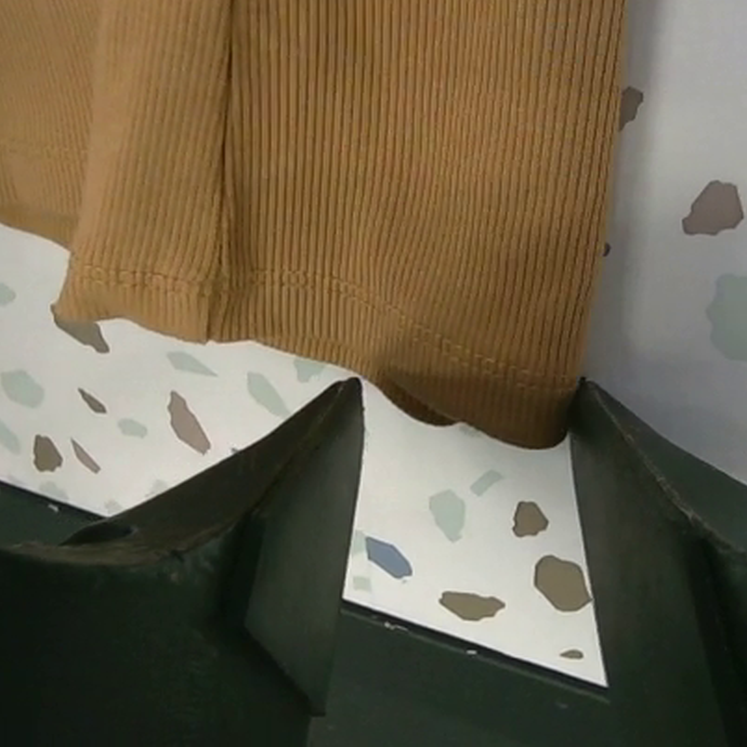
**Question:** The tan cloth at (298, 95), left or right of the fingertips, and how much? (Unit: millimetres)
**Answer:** left: 29 millimetres

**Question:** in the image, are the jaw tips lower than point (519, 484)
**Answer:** no

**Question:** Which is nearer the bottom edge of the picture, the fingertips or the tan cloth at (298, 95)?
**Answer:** the fingertips

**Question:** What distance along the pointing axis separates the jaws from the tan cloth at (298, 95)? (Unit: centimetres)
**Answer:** 2.8 centimetres

